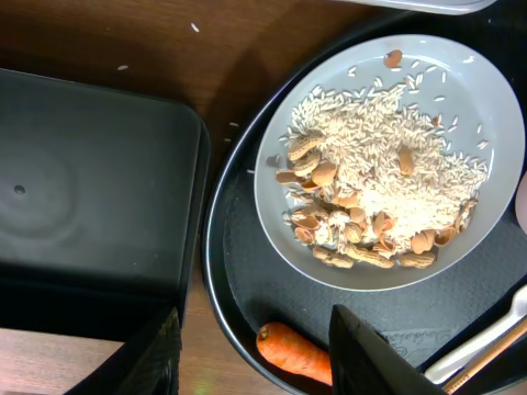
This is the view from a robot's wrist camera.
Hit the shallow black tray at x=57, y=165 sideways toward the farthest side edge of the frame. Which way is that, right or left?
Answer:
right
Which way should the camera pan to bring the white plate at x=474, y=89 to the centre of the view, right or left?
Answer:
right
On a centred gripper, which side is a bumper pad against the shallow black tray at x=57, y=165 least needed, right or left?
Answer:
right
